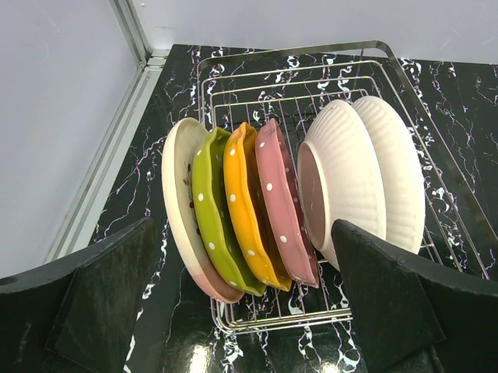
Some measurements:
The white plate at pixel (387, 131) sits 185 mm from the gripper's fingertips.
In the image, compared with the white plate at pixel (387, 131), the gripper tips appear lower.
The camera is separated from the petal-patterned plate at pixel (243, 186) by 264 mm.
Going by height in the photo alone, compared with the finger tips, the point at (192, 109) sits higher.
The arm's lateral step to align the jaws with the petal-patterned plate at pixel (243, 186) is 5 mm to the left.
